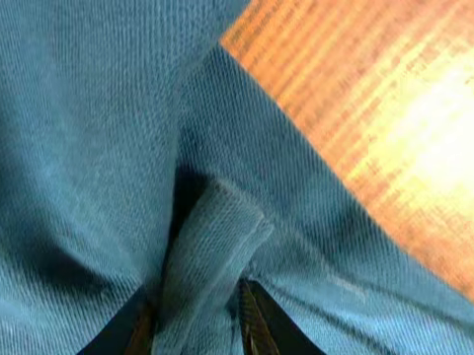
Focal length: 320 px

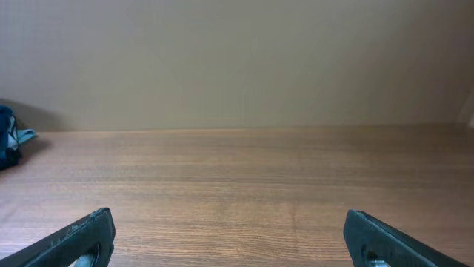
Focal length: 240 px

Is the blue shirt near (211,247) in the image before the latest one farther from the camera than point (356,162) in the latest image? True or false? false
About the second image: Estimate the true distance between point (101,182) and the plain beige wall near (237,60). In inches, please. ~14.7 inches
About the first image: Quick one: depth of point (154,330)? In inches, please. ~3.3 inches
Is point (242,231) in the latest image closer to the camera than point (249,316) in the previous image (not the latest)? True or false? false
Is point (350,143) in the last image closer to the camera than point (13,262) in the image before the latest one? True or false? false
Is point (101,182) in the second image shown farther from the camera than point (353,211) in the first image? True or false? true
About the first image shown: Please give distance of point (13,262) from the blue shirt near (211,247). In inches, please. ~2.5 inches
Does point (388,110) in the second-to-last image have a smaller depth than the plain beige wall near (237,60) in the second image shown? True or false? true
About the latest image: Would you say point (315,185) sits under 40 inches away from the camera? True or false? true
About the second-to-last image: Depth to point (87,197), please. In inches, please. ~3.6 inches
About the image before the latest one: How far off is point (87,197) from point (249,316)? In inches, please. ~2.2 inches
